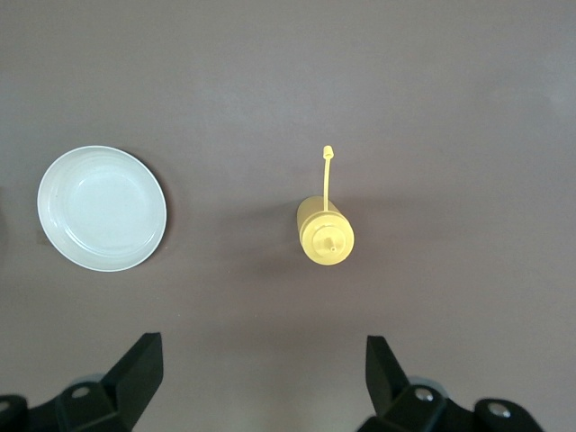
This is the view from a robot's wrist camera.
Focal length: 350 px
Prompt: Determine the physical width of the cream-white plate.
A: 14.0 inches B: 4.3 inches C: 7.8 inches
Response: C

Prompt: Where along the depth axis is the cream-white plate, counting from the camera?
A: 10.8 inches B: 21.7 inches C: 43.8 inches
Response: B

